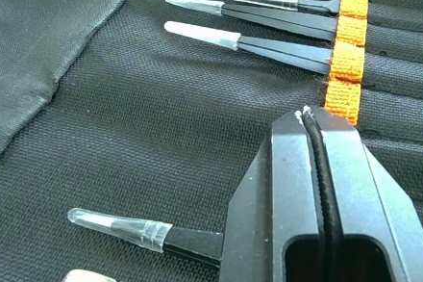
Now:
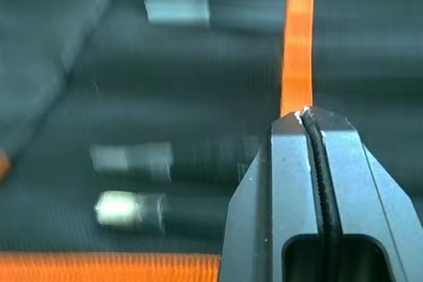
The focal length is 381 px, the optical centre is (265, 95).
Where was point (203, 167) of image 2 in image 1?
[205, 257]
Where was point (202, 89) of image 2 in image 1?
[217, 141]
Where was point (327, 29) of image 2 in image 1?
[378, 84]
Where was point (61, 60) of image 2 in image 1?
[51, 70]
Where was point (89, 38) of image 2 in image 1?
[91, 46]
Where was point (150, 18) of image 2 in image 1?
[166, 29]
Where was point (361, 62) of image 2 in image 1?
[417, 136]
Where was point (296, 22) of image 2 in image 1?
[341, 68]
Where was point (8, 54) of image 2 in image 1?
out of view
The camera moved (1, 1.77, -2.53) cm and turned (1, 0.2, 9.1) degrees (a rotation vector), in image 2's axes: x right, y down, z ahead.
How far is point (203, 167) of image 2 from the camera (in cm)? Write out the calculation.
Match in image 1: (205, 257)
Lens distortion: small
Without the rotation = (205, 257) rotated by (-1, -0.2, -9.1) degrees = (230, 273)
Disparity in y = 273 - 167 = 106 px
Pixels from centre = 273 - 95 = 178 px
Depth = (focal length * move down - pixels from centre * move ahead) / disparity = (381 * 1.77 - 178 * (-2.53)) / 106 = (674.37 - (-450.34)) / 106 = 1124.71 / 106 = 10.6 cm
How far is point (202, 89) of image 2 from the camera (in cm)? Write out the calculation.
Match in image 1: (217, 141)
Lens distortion: small
Without the rotation = (217, 141) rotated by (-1, -0.2, -9.1) degrees = (224, 155)
Disparity in y = 155 - 89 = 66 px
Pixels from centre = 155 - 95 = 60 px
Depth = (focal length * move down - pixels from centre * move ahead) / disparity = (381 * 1.77 - 60 * (-2.53)) / 66 = (674.37 - (-151.8)) / 66 = 826.17 / 66 = 12.5 cm
